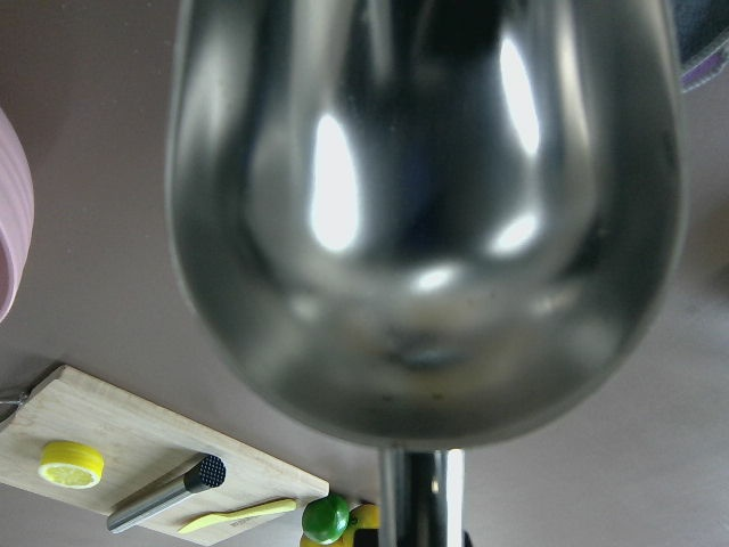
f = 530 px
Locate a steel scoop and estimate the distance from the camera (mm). <422, 217>, 152 millimetres
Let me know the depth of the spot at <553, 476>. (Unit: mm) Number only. 629
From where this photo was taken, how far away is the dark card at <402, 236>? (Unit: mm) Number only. No dark card in this image.
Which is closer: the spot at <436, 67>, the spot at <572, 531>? spot at <436, 67>
